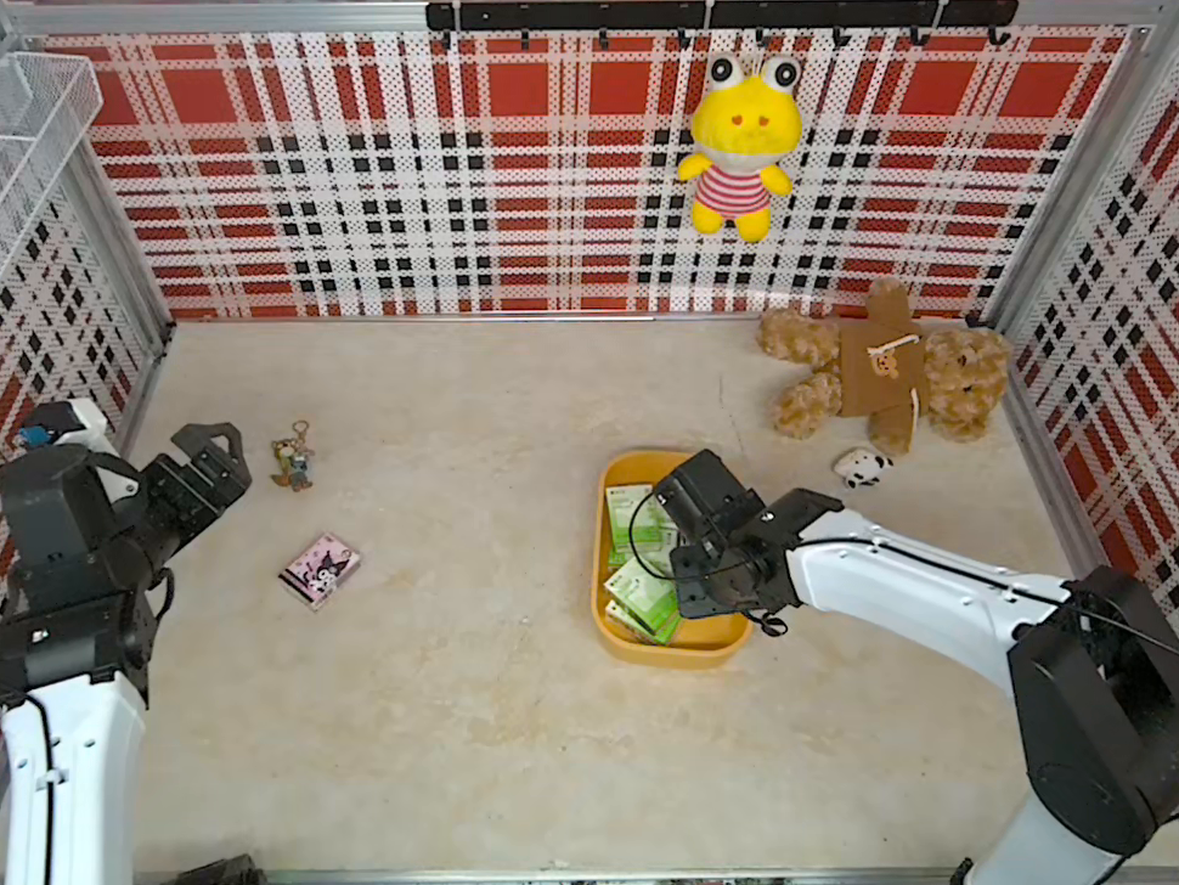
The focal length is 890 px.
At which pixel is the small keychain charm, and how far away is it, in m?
(294, 468), 1.070 m
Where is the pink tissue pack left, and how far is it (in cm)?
(326, 564), 97.2 cm
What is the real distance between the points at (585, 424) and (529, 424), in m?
0.07
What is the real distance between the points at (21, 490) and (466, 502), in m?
0.57
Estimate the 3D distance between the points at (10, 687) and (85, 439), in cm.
21.8
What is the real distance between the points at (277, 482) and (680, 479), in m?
0.54
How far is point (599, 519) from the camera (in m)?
0.96
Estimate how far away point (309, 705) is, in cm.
90.3
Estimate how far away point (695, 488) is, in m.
0.73
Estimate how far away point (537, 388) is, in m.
1.17
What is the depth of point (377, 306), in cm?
128.6
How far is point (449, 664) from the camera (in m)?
0.93
